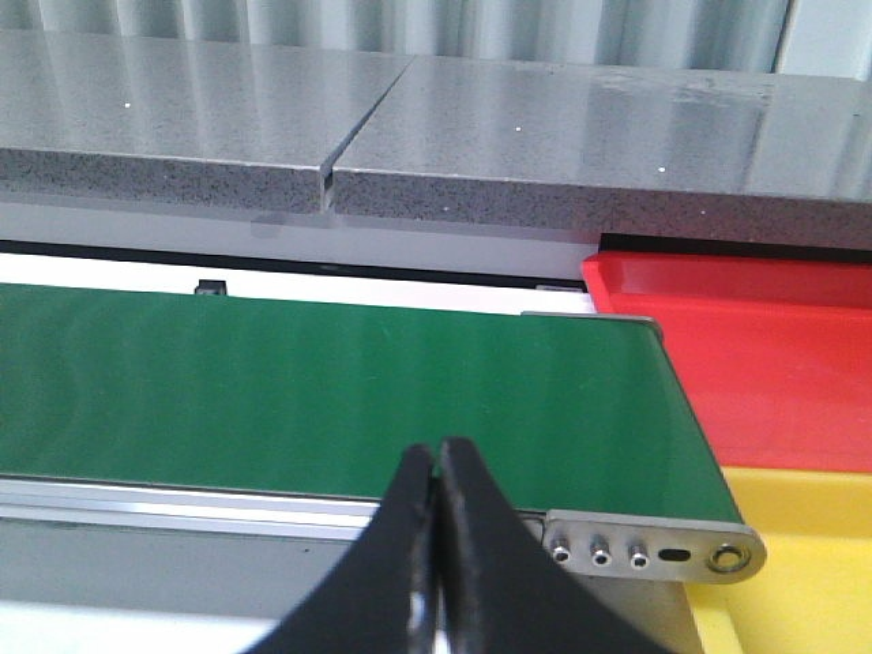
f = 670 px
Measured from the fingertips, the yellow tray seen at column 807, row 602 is 26.6 centimetres away.
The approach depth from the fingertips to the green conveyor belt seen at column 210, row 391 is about 17.5 centimetres.
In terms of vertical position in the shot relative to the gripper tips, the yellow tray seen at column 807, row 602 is further down.
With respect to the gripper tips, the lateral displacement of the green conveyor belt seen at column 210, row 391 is 10.5 centimetres to the left.
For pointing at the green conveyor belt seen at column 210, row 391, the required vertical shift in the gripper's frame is down.
